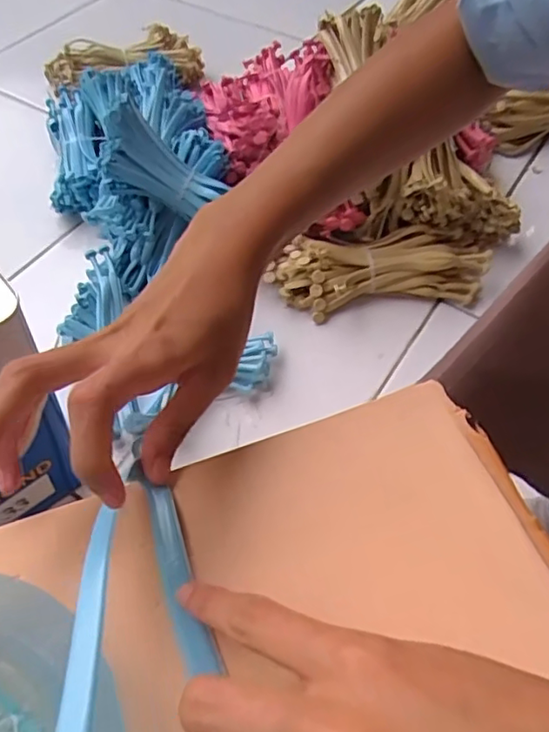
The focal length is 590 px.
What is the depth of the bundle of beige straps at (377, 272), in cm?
64.5
